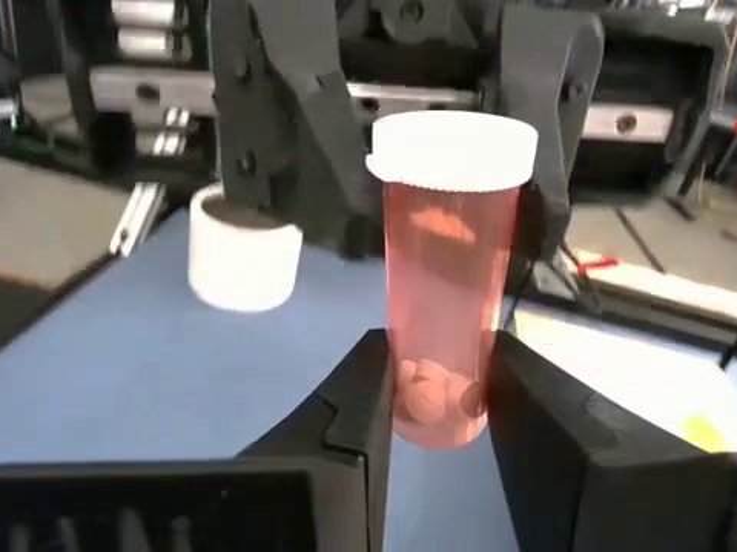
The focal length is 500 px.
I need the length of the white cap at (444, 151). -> 0.9 in.
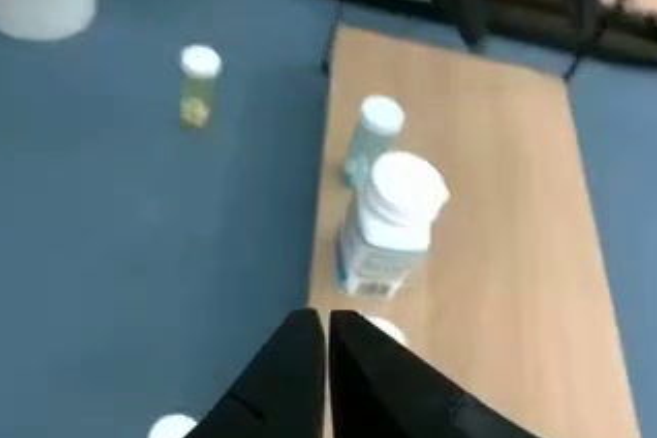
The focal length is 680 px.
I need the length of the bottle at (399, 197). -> 3.3 in.
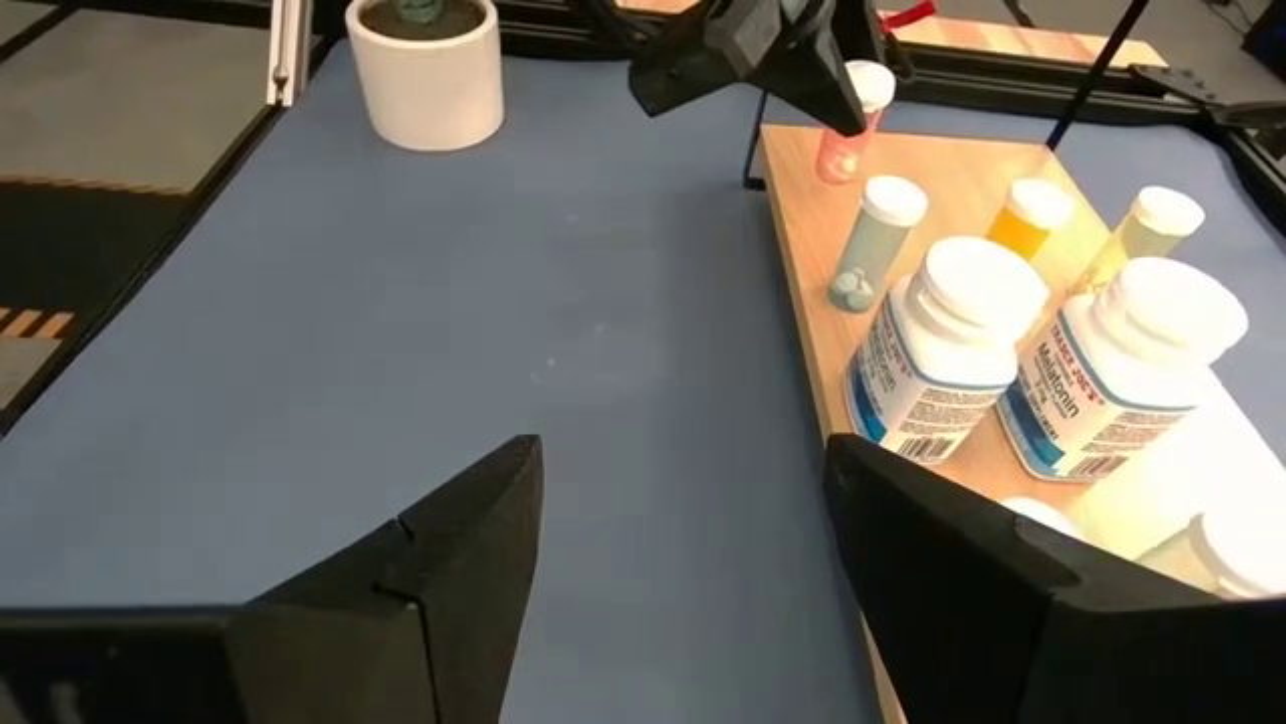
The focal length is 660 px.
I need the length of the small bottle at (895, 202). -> 2.5 in.
